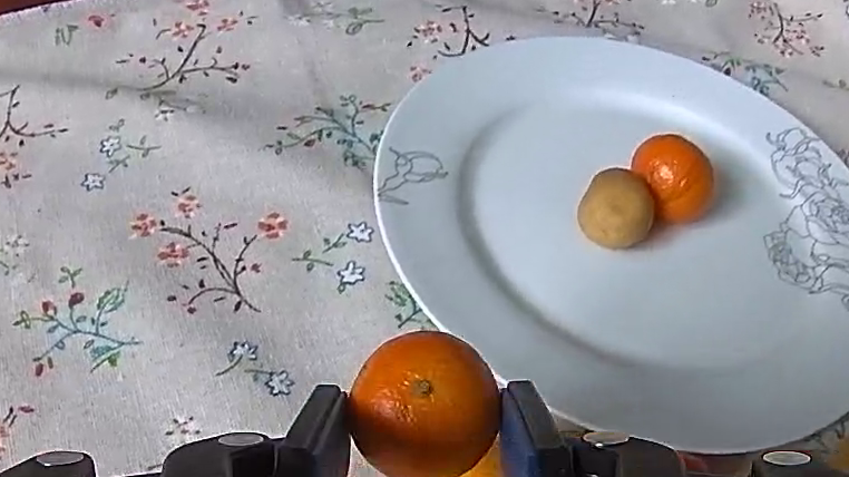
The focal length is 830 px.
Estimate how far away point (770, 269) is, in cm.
29.4
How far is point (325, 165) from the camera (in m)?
0.302
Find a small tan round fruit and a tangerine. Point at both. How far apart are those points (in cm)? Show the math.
Small tan round fruit: at (617, 211), depth ≈ 27.8 cm
Tangerine: at (426, 407), depth ≈ 14.0 cm
Offset in the image plane ≈ 7.2 cm
Depth offset = 27.8 - 14.0 = 13.8 cm
Straight-line distance = √(offset in the image plane² + depth offset²) = √(7.2² + 13.8²) = 15.6 cm
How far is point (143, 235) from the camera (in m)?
0.274
